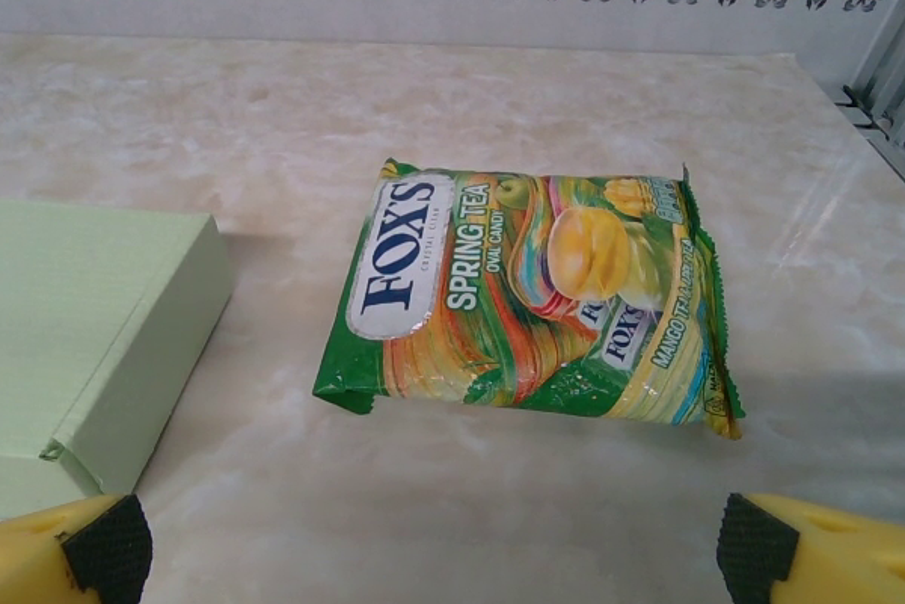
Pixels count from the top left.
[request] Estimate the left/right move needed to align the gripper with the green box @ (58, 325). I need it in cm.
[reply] left: 12 cm
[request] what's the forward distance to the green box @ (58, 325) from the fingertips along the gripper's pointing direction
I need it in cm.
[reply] 9 cm
